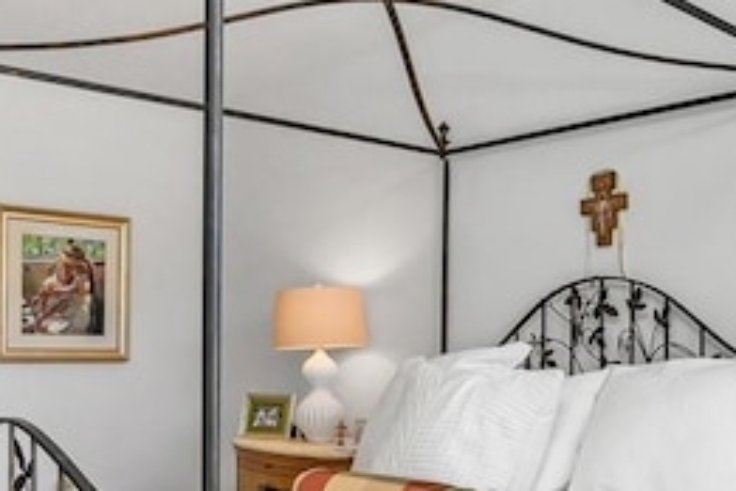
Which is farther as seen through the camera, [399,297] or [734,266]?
[399,297]

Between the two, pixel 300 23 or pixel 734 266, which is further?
pixel 300 23

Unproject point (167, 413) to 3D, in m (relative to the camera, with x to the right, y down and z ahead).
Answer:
(-1.05, 0.89, 5.15)

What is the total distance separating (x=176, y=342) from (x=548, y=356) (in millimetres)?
2299

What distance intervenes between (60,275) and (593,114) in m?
2.68

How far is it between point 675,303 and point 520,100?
106 centimetres

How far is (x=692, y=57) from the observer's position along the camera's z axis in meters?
3.33

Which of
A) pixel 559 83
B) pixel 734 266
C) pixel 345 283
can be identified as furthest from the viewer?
pixel 345 283

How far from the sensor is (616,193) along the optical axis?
3.45m

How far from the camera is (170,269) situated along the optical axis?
524cm

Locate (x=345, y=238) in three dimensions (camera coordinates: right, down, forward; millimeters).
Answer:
(-105, -23, 4647)

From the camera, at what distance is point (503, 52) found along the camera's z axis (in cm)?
396

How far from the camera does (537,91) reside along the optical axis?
381cm

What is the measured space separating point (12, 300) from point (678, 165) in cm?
308

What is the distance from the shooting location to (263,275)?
5.10 meters

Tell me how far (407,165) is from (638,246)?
1.23 meters

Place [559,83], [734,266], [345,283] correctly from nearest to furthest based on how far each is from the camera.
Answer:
1. [734,266]
2. [559,83]
3. [345,283]

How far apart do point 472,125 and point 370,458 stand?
159cm

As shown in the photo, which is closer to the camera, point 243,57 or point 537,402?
point 537,402

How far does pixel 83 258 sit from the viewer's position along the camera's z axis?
16.1 feet

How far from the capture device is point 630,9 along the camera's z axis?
3525 mm

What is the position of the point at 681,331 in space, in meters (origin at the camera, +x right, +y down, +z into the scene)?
(1.03, 0.29, 3.24)

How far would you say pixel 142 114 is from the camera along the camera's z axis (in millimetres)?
5209
